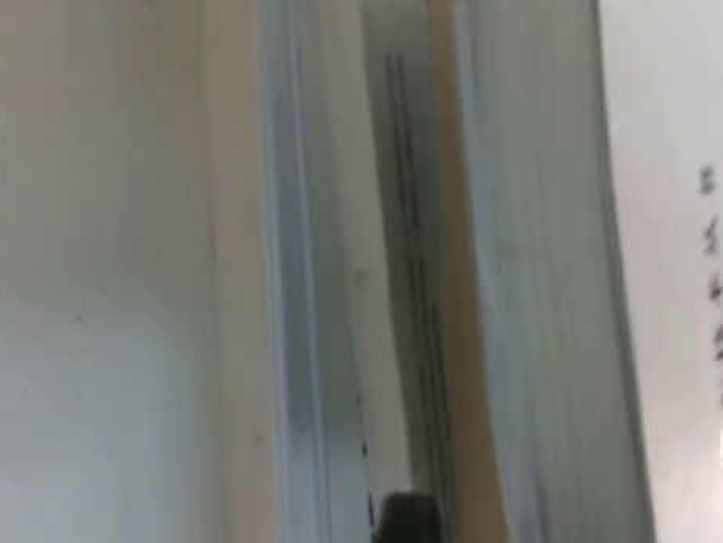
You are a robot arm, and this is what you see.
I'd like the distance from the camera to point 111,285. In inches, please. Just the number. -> 9.5
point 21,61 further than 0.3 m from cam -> No.
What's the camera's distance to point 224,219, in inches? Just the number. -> 10.5
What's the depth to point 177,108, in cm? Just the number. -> 26.7
